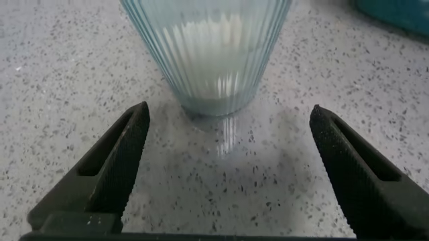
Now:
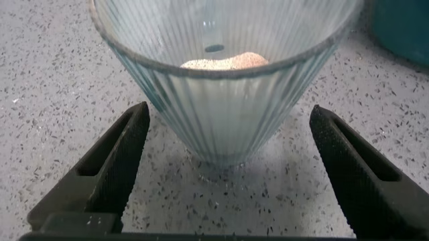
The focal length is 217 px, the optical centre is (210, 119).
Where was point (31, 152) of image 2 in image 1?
[38, 113]
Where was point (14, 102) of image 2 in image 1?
[17, 69]
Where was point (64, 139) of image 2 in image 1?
[67, 101]
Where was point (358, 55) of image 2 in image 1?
[337, 19]
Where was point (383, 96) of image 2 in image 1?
[358, 55]
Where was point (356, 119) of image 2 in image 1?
[334, 75]
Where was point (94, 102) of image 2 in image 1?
[93, 68]
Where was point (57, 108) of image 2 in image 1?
[59, 73]
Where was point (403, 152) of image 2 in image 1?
[372, 101]
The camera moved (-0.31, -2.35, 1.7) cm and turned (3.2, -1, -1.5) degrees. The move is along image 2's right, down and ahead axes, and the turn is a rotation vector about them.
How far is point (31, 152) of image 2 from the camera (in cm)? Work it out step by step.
In image 1: (38, 113)
Lens distortion: small
Corrected for the turn = (38, 113) rotated by (-3.2, 1, 1.5) degrees = (44, 121)
Disparity in y = 121 − 152 = -31 px
Pixels from centre = 121 − 119 = 2 px
Depth = (focal length × move down − pixels from centre × move ahead) ÷ disparity = (217 × (-2.35) − 2 × 1.7) ÷ (-31) = (-509.95 − 3.4) ÷ (-31) = -513.35 ÷ (-31) = 16.6 cm
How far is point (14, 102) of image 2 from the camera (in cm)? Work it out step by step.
In image 1: (17, 69)
Lens distortion: small
Corrected for the turn = (17, 69) rotated by (-3.2, 1, 1.5) degrees = (27, 77)
Disparity in y = 77 − 102 = -25 px
Pixels from centre = 77 − 119 = -42 px
Depth = (focal length × move down − pixels from centre × move ahead) ÷ disparity = (217 × (-2.35) − (-42) × 1.7) ÷ (-25) = (-509.95 − (-71.4)) ÷ (-25) = -438.55 ÷ (-25) = 17.5 cm
